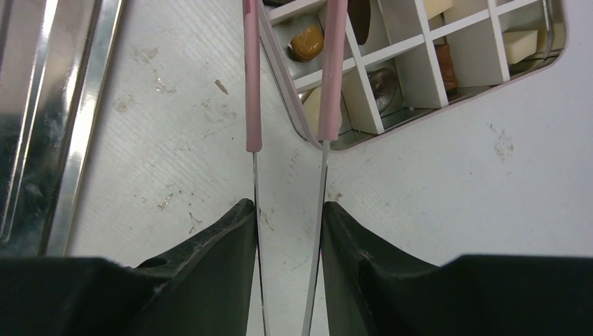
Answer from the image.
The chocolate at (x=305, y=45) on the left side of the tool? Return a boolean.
false
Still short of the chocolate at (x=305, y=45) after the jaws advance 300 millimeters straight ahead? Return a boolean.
false
